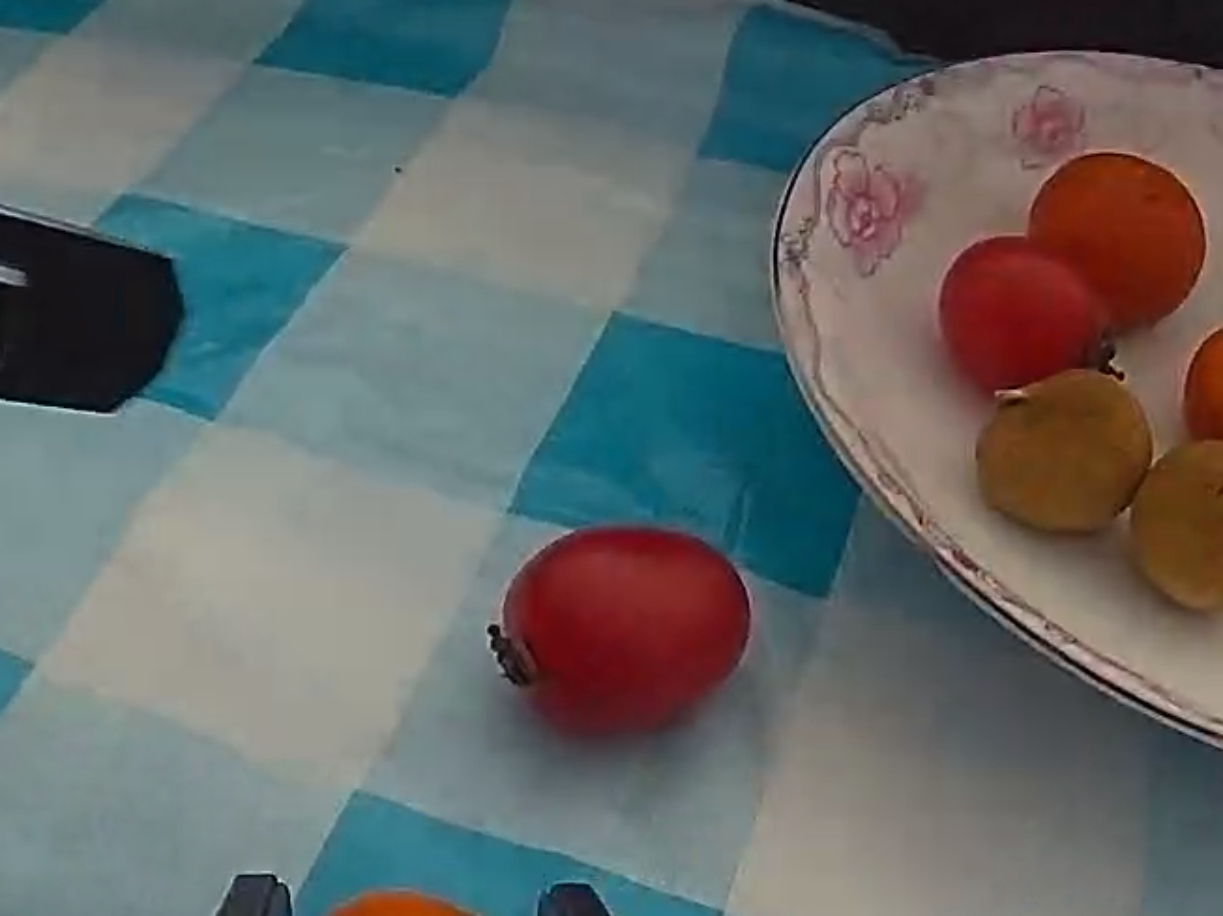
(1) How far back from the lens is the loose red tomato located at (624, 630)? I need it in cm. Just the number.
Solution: 18
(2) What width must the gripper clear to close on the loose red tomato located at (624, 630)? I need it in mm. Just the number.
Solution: 36
